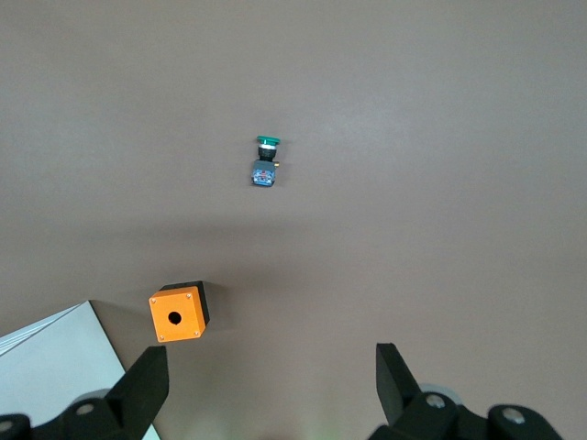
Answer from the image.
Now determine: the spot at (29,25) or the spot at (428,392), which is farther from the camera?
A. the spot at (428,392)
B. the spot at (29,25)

B

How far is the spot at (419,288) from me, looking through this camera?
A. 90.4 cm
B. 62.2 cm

B

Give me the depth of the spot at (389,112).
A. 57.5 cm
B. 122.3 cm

A

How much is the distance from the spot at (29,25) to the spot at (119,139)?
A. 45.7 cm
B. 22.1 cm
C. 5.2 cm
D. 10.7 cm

B

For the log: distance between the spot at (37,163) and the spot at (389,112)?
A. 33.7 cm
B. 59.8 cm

B

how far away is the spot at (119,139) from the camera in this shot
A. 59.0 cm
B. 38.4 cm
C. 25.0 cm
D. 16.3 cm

A

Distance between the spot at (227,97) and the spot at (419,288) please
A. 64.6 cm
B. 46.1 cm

B

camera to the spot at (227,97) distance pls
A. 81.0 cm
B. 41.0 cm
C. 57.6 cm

C

